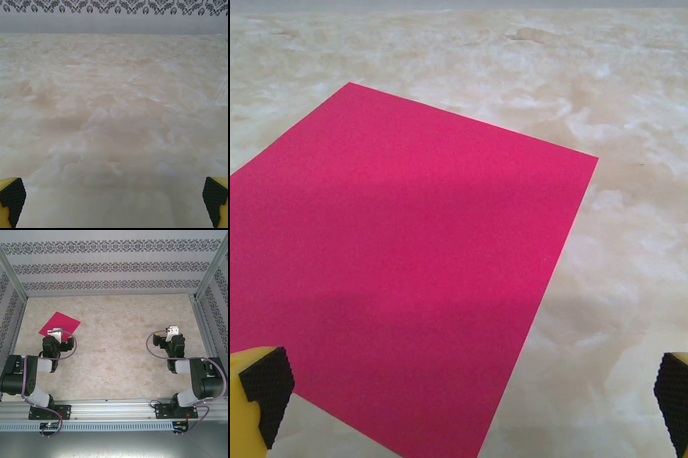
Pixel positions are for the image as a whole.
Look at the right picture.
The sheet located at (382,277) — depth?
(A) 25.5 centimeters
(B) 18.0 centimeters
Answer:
B
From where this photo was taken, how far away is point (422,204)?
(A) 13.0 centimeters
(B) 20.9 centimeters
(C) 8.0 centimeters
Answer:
B
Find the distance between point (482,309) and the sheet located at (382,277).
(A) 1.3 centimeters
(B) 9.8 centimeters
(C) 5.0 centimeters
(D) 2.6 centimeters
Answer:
C
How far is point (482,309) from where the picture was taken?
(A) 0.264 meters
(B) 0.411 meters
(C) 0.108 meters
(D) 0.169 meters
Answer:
D
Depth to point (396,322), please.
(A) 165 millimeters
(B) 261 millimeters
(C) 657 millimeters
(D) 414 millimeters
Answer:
A
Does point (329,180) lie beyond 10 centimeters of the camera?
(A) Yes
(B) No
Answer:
A
